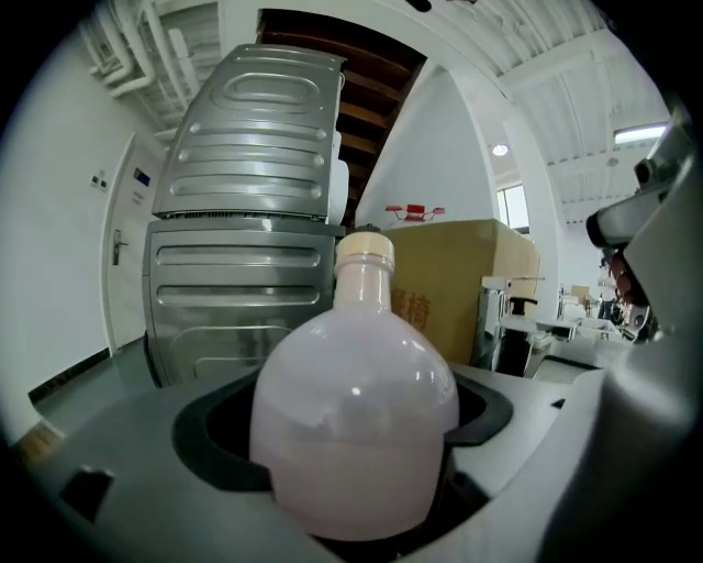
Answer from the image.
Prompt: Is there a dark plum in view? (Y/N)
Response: N

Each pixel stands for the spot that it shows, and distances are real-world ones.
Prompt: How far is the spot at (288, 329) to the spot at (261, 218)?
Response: Straight line: 27.5 centimetres.

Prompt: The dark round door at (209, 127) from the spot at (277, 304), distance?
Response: I don't see a dark round door.

